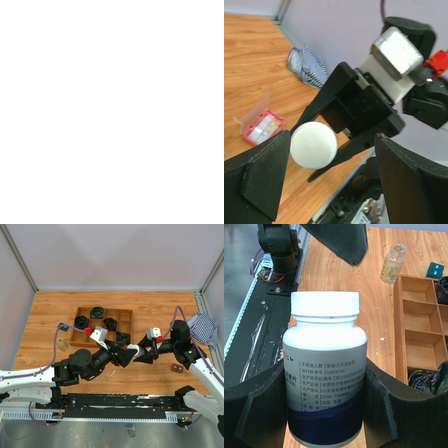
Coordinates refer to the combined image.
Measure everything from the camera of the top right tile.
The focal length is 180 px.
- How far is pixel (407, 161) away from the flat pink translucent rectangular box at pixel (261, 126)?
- 0.444 m
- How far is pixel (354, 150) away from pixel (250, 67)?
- 0.501 m
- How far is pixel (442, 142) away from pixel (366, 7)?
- 0.556 m
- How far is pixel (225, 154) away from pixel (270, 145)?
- 0.351 m
